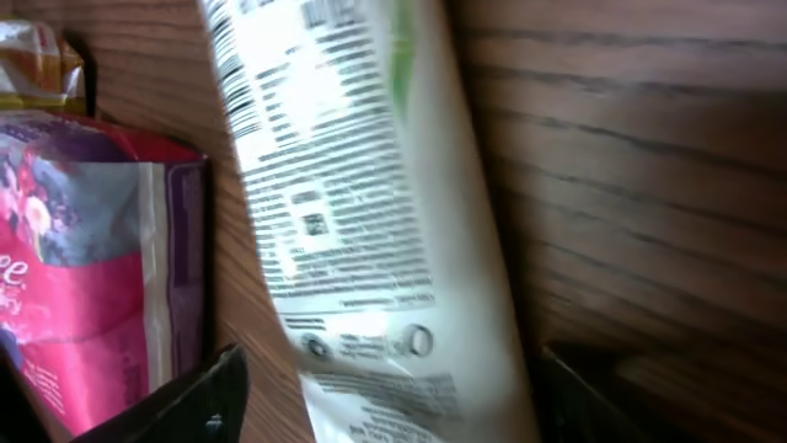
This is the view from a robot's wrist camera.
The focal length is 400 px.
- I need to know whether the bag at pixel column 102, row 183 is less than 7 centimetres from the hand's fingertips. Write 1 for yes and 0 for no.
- 0
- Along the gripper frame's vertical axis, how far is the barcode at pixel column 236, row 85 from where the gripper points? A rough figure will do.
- up: 0.06 metres
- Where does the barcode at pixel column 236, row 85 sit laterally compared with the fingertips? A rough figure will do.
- left: 0.03 metres
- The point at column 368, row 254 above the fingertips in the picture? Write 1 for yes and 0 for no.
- 1
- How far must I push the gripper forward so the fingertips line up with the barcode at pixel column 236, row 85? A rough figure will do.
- around 0.02 metres
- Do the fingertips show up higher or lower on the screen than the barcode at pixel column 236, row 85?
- lower
